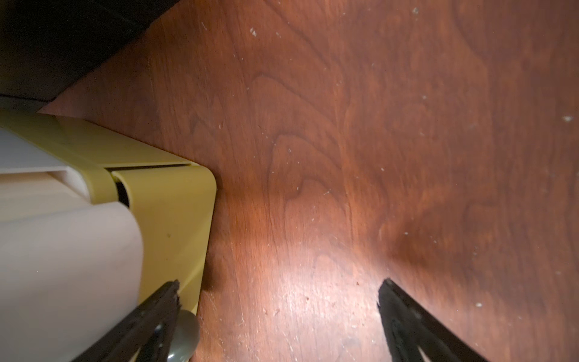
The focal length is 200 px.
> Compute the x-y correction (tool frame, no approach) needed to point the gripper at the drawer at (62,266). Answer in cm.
Left by 7.1 cm, then up by 3.5 cm.
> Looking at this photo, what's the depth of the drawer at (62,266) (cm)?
6.5 cm.
